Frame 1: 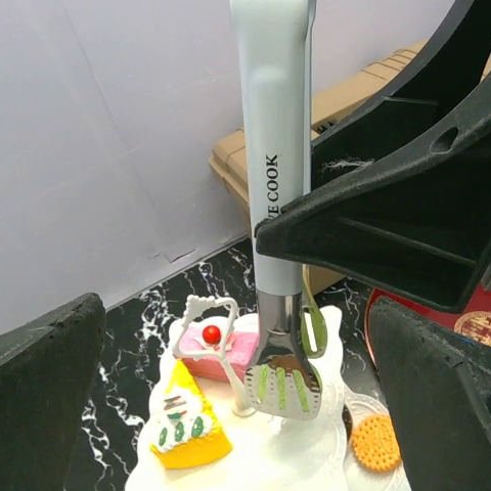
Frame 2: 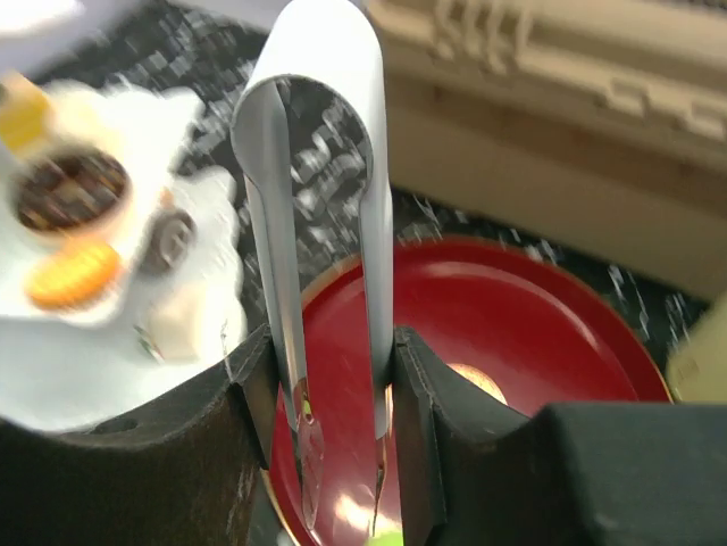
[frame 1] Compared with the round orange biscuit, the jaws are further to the left in the image.
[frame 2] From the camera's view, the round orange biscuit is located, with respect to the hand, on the left.
